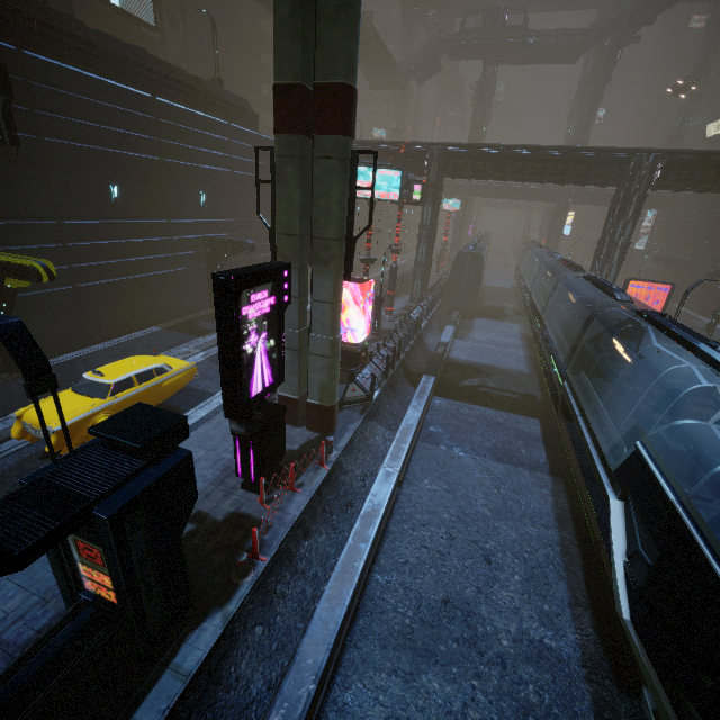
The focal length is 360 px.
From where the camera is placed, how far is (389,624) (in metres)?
8.12

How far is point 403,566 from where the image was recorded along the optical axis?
31.1ft

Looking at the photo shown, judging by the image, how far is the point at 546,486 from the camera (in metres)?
12.8

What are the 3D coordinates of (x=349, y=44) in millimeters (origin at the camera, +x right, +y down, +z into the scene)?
(-251, -7423, 8469)

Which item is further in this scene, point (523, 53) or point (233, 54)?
point (523, 53)

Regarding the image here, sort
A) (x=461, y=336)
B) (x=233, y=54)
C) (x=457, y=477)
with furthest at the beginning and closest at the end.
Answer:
(x=233, y=54) → (x=461, y=336) → (x=457, y=477)

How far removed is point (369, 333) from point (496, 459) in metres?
11.8

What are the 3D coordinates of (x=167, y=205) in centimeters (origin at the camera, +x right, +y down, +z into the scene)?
(-1120, -898, 2089)

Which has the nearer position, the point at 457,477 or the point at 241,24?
the point at 457,477

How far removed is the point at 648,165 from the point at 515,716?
30.0m

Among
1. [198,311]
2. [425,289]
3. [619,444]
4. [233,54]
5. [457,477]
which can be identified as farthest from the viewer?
[233,54]

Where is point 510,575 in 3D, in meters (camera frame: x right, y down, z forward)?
(3.95, 5.67, 9.48)

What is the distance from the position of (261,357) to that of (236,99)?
997 inches

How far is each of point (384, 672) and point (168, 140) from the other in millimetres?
25240

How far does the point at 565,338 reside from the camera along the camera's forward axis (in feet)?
59.2

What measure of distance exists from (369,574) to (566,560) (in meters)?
5.57

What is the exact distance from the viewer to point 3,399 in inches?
520

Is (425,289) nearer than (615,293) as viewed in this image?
No

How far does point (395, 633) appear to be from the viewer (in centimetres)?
796

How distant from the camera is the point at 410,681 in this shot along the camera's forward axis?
23.6ft

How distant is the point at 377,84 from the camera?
58875 mm

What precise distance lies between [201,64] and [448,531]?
43.7 metres

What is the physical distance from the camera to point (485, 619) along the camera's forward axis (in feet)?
27.6
